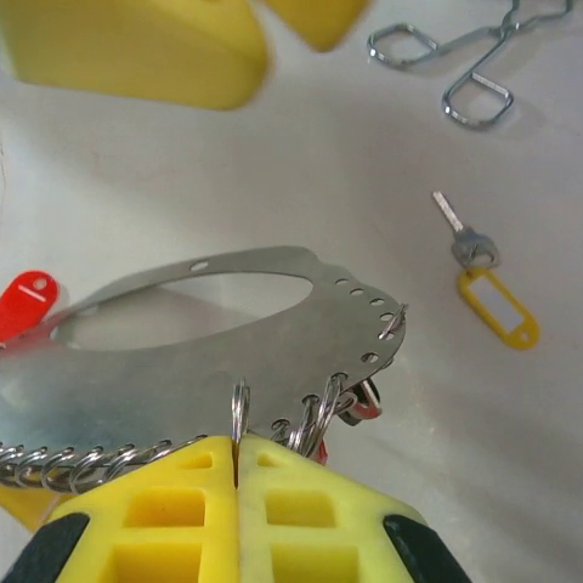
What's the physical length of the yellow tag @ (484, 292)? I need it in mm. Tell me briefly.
A ruler laid along the yellow tag @ (484, 292) would read about 48 mm.

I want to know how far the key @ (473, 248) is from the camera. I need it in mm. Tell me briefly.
Seen from the camera, the key @ (473, 248) lies at a depth of 256 mm.

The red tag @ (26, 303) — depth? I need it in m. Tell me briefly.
Seen from the camera, the red tag @ (26, 303) lies at a depth of 0.219 m.

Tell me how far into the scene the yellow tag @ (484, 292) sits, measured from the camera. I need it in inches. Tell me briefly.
The yellow tag @ (484, 292) has a depth from the camera of 9.6 in.

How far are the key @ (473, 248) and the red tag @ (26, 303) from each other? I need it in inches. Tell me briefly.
The estimated distance from the red tag @ (26, 303) to the key @ (473, 248) is 9.0 in.

